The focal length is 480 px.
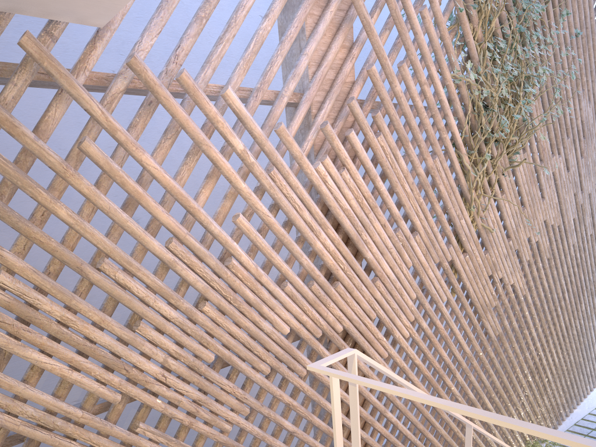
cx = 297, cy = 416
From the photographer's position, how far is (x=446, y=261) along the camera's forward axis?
2329mm

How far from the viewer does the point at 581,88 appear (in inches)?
120

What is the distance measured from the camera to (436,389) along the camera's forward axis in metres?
2.56

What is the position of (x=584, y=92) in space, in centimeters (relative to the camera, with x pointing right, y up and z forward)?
(186, 210, 310)

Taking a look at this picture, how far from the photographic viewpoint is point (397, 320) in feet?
6.97

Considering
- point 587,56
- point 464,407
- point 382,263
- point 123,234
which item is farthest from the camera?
point 587,56

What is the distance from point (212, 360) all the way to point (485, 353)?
7.12 ft

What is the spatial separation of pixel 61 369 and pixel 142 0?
246 centimetres

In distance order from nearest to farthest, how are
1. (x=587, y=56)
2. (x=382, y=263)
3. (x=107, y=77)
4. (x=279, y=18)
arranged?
(x=107, y=77) → (x=279, y=18) → (x=382, y=263) → (x=587, y=56)

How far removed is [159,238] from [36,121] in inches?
30.9

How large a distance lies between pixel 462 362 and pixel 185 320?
1840 millimetres

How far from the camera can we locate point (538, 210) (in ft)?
9.88

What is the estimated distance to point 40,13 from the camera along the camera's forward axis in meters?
0.97

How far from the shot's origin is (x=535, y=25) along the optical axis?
2.47 metres

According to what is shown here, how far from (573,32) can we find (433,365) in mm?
2179

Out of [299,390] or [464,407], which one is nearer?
[464,407]

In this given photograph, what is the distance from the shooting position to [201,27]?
4.14 feet

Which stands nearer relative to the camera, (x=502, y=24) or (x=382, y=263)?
(x=382, y=263)

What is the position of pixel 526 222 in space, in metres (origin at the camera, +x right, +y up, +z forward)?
(1.39, 1.18, 2.92)

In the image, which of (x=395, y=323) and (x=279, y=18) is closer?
(x=279, y=18)

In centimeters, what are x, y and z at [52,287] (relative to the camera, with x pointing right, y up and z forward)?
(-55, 29, 108)

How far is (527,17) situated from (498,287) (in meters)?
1.30

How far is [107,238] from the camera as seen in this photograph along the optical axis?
1.15 m
